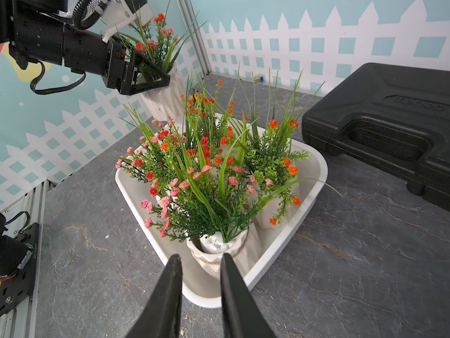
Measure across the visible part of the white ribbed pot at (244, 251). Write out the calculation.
Real size ≈ 8.2 cm
Edges: (197, 262), (260, 246)
Apparent size = √((260 - 197)² + (262 - 246)²) = 65 px
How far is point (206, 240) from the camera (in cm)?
24.8
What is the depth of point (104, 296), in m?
0.328
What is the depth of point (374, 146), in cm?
29.2
